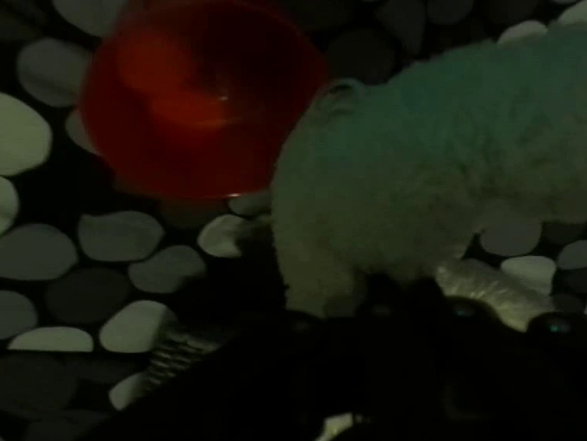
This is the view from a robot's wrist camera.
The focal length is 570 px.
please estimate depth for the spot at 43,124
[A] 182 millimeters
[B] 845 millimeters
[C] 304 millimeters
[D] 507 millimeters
C
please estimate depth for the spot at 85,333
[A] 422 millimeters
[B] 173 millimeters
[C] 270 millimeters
A
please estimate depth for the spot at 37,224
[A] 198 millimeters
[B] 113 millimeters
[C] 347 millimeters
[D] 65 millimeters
C
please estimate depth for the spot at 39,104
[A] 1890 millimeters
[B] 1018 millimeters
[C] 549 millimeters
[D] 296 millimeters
D
